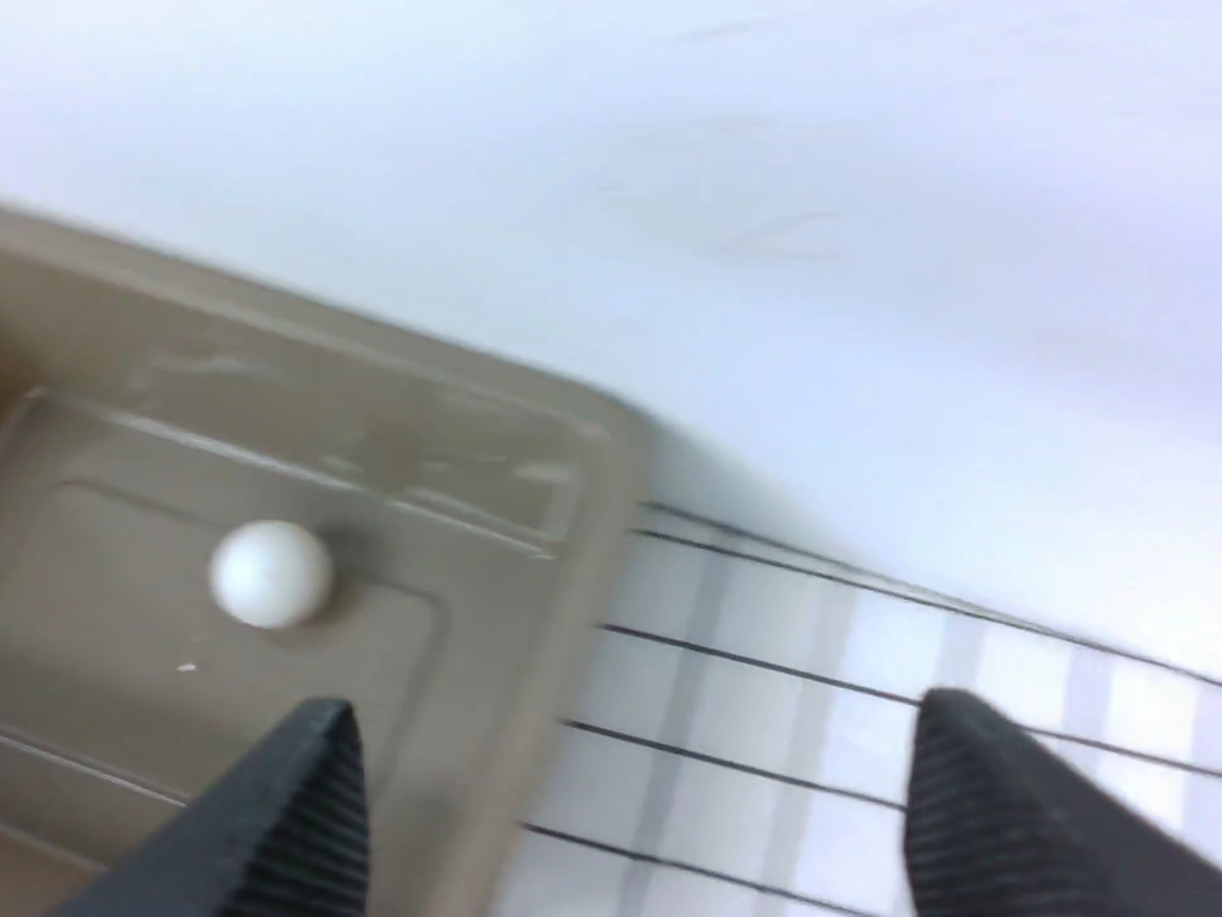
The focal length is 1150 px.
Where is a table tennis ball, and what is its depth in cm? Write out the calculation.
Location: (270, 558)
Endpoints: (210, 575), (331, 575)
Size in pixels = 331 - 210 = 121 px
Actual size ≈ 3.9 cm
Depth = focal length · actual size / size in pixels = 1150 · 3.9 / 121 = 37.1 cm
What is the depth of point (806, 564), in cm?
40.4
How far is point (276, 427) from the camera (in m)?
0.41
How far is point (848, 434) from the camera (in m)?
0.33
